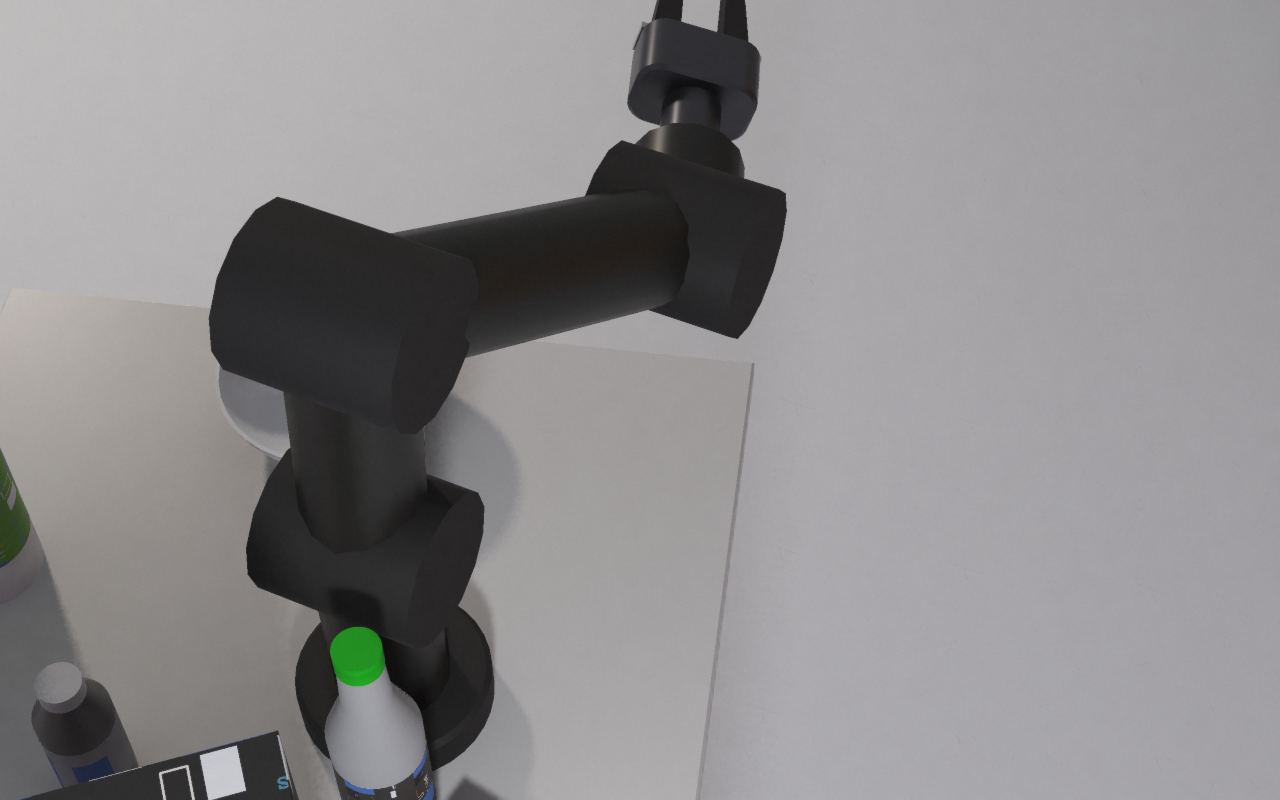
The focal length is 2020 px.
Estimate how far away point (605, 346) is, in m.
2.463
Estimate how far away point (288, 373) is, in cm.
108.9
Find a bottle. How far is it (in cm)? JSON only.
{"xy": [79, 726], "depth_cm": 129.0}
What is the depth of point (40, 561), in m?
1.475
